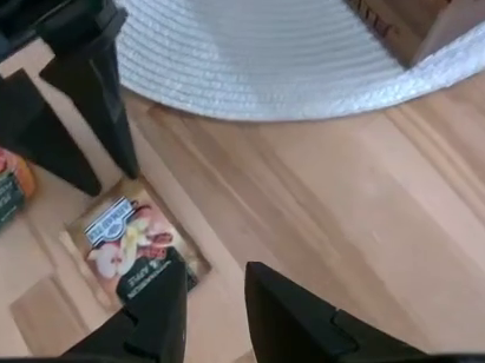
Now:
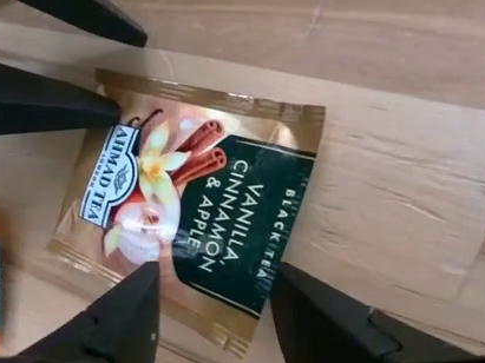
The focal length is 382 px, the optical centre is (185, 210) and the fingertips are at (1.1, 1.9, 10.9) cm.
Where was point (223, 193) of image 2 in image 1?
[154, 271]
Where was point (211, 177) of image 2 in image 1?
[154, 260]
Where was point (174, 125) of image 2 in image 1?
[153, 222]
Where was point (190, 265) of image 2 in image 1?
[122, 289]
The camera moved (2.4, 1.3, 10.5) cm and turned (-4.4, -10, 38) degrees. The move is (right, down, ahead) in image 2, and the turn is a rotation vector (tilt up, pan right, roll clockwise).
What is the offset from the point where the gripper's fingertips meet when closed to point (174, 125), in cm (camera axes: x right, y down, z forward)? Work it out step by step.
In image 1: (153, 222)
Lens distortion: small
Without the rotation = (153, 222) rotated by (4.4, 10, -38) degrees = (220, 190)
Parallax in y = 190 − 125 = 65 px
Pixels from centre = 190 − 210 = -20 px
Depth = (focal length × move down − pixels from centre × move ahead) ÷ parallax = (382 × 1.3 − (-20) × 10.5) ÷ 65 = (496.6 − (-210)) ÷ 65 = 706.6 ÷ 65 = 10.9 cm
Right of the camera = (x − centre x) × depth ÷ focal length = (174 − 185) × 10.9 ÷ 382 = -0.3 cm
Down from the camera = (y − centre y) × depth ÷ focal length = (125 − 210) × 10.9 ÷ 382 = -2.4 cm
Offset = (right, down, depth) − fingertips = (-0.3, -2.4, 10.9) − (1.1, 1.9, 10.9) = (-1.4, -4.3, 0.0) cm
Between the fingers? no
